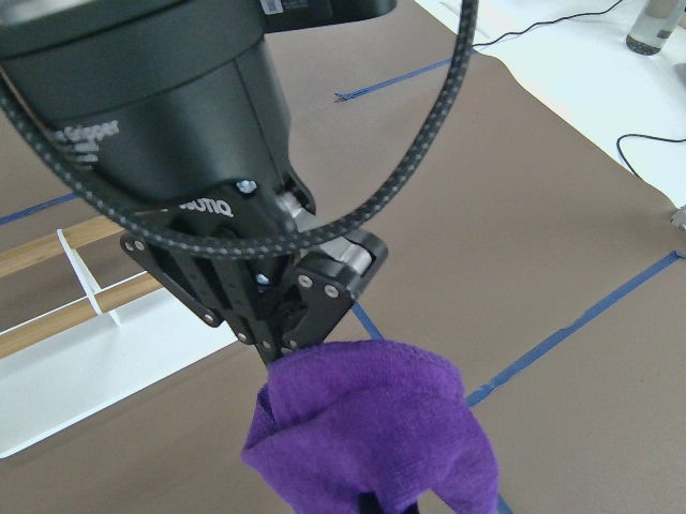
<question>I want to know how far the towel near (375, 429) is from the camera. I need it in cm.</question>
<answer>14.8 cm</answer>
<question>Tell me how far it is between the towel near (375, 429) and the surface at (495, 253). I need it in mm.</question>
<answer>422 mm</answer>
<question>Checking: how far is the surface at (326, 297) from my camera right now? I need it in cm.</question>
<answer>16.8 cm</answer>
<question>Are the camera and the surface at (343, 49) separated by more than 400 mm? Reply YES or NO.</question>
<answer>YES</answer>
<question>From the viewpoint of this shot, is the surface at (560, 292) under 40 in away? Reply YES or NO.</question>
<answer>YES</answer>
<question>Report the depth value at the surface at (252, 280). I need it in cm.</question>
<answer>17.3 cm</answer>
